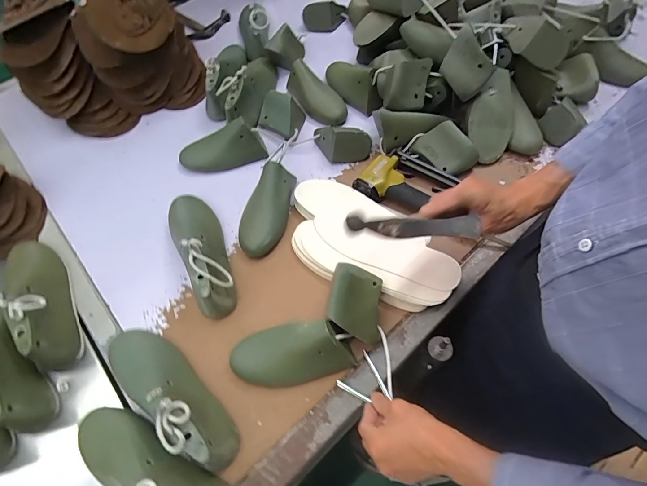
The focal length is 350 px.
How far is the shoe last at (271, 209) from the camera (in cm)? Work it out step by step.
Edge pixels: (280, 163), (249, 257)
Physical span ≈ 17.9 cm
Apparent span = √((280 − 249)² + (257 − 163)²) = 99 px
Depth = focal length × physical span / apparent span = 350 × 17.9 / 99 = 63.3 cm
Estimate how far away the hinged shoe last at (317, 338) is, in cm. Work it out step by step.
Edge pixels: (249, 383), (381, 280)
Physical span ≈ 24.5 cm
Apparent span = √((381 − 249)² + (383 − 280)²) = 167 px
Depth = focal length × physical span / apparent span = 350 × 24.5 / 167 = 51.3 cm
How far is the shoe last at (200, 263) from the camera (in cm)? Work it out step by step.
Edge pixels: (180, 195), (227, 316)
Physical span ≈ 21.8 cm
Apparent span = √((227 − 180)² + (316 − 195)²) = 130 px
Depth = focal length × physical span / apparent span = 350 × 21.8 / 130 = 58.7 cm
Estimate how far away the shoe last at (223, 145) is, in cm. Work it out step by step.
Edge pixels: (186, 168), (258, 134)
Physical span ≈ 16.3 cm
Apparent span = √((258 − 186)² + (168 − 134)²) = 80 px
Depth = focal length × physical span / apparent span = 350 × 16.3 / 80 = 71.3 cm
